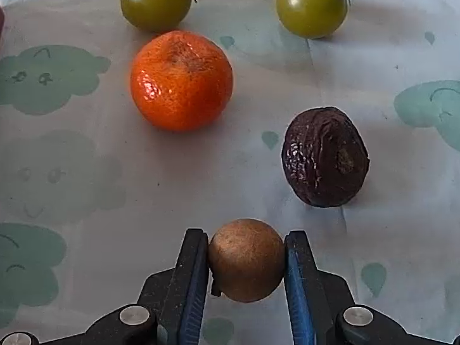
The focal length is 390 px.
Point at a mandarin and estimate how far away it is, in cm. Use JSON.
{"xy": [180, 75], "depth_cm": 14.5}
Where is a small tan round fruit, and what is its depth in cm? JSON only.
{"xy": [247, 249], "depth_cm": 10.5}
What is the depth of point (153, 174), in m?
0.158
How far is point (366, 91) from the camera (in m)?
0.189
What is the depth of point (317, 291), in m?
0.085
